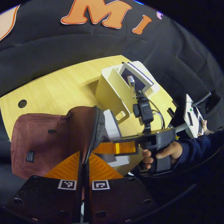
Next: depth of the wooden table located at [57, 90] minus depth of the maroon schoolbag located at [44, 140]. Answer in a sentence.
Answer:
The wooden table located at [57, 90] is more remote from the camera than the maroon schoolbag located at [44, 140] by 19.9 cm.
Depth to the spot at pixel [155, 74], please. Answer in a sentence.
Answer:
From the lens, the spot at pixel [155, 74] is about 122.0 cm away.
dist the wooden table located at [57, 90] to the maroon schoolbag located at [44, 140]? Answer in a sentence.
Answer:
The direct distance between the wooden table located at [57, 90] and the maroon schoolbag located at [44, 140] works out to 33.6 cm.
